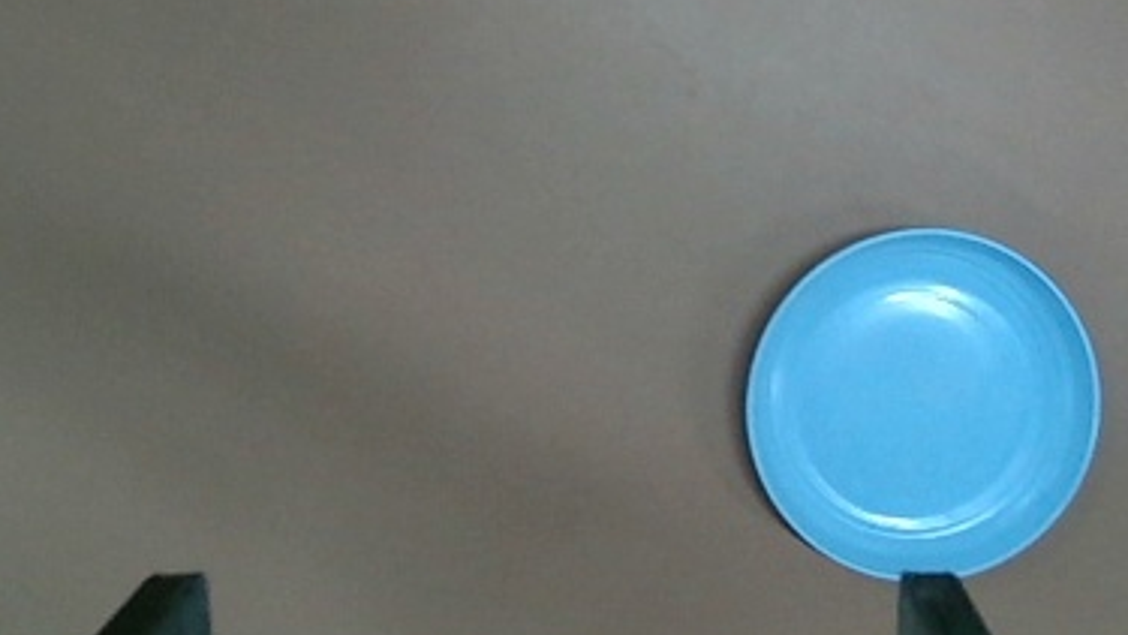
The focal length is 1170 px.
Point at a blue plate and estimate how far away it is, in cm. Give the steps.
Pixel: (927, 368)
Opposite edges: (747, 403), (1099, 403)
Size in the image = 1099 − 747 = 352 px
True size ≈ 19.7 cm
Depth = focal length × true size ÷ size in the image = 1170 × 19.7 ÷ 352 = 65.5 cm
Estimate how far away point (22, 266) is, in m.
0.647
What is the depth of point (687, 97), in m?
0.657
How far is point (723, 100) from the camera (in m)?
0.658
